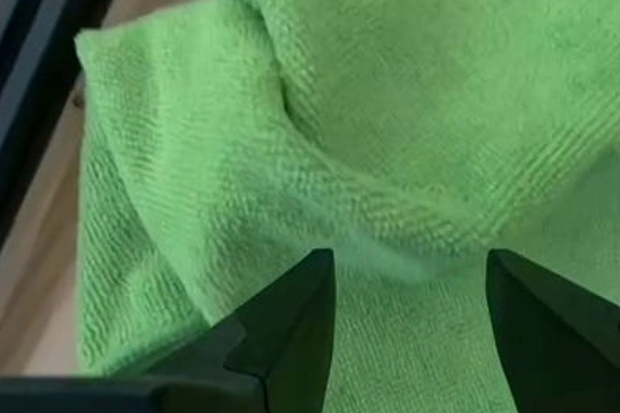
The green towel at (543, 73) appears at a camera distance of 134 millimetres.
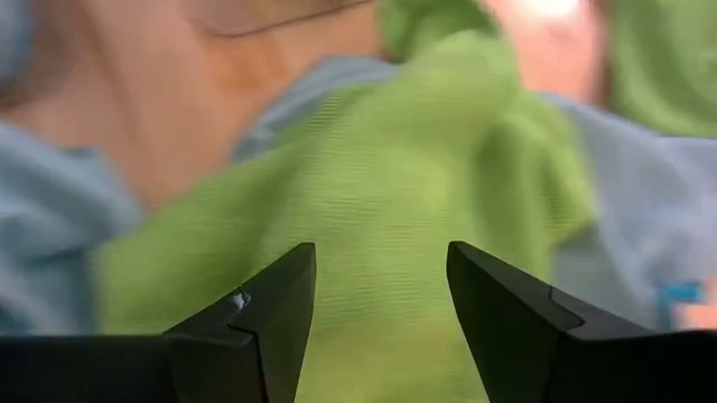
The green towel at (431, 158) appears at a camera distance of 147 millimetres.
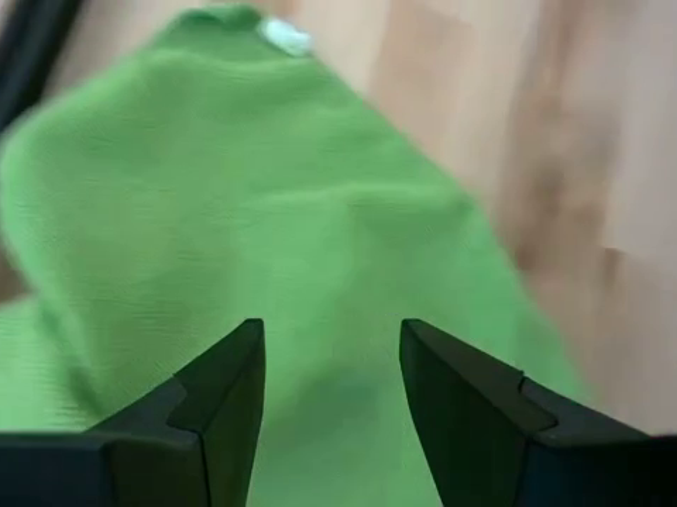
The green towel at (215, 197) appears at a camera distance of 200 millimetres.
